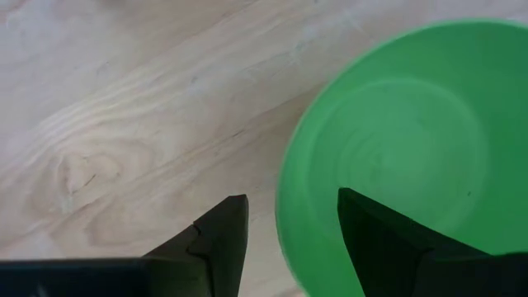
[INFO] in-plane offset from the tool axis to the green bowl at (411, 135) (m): 0.061 right, then 0.018 up
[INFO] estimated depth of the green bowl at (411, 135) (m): 0.131
